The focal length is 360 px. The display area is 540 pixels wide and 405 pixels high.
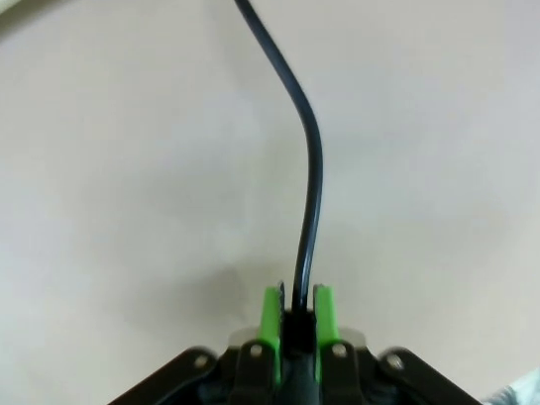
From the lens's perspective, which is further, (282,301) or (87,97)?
(87,97)

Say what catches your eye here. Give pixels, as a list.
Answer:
- cable [311, 163]

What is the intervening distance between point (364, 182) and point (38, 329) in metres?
0.261

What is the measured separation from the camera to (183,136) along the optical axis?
21.0 cm

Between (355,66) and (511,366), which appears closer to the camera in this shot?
(355,66)

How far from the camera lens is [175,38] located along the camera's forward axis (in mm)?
203

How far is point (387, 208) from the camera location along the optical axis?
0.712 feet

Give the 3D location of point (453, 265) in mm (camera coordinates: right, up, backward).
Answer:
(126, -43, -222)

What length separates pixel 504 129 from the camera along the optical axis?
212 mm

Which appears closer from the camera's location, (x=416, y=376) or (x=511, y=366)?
(x=416, y=376)

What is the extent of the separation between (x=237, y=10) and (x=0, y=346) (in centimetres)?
32.0

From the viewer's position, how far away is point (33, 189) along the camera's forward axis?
0.696 ft

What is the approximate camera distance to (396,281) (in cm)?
22.2

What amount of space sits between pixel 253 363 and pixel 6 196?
227mm

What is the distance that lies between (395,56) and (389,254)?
0.419ft

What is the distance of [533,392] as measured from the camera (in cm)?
39.8

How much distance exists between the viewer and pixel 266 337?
10.9 cm

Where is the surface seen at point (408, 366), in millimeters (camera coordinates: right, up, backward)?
(40, -47, -90)
